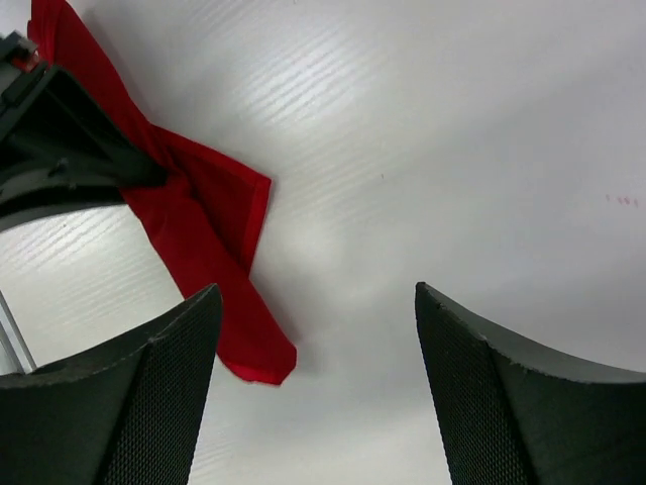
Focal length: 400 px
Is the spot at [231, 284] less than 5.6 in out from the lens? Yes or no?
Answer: no
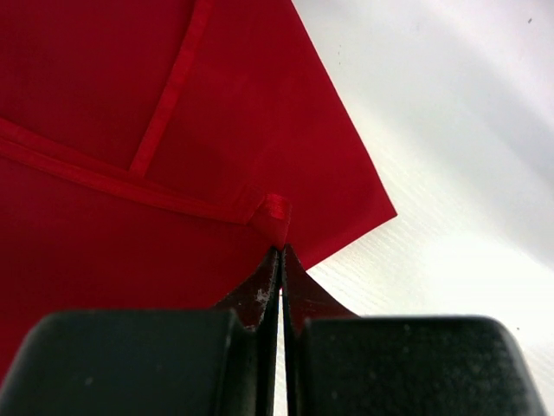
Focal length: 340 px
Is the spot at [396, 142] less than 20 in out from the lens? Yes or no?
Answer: yes
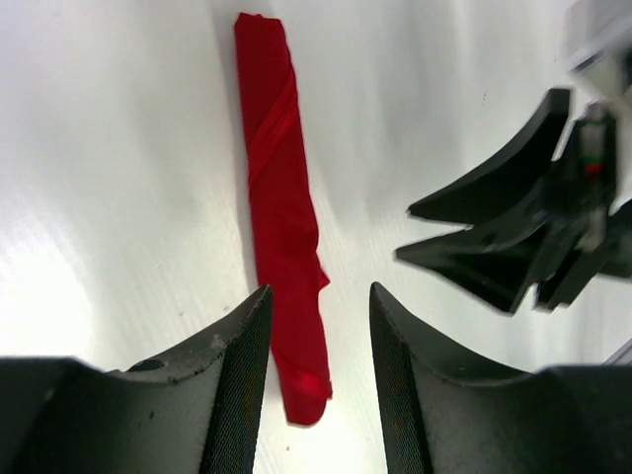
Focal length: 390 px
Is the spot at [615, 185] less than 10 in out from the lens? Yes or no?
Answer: yes
